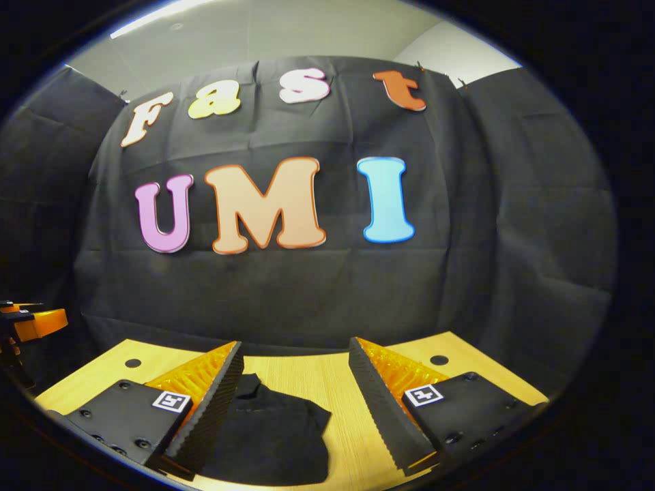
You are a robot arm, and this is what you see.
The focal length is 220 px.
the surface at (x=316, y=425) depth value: 27 centimetres
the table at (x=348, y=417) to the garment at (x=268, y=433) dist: 15 centimetres
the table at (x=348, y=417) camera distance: 30 centimetres
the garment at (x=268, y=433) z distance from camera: 24 centimetres
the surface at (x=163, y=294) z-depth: 64 centimetres
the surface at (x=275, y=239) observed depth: 66 centimetres
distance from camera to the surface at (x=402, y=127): 67 centimetres
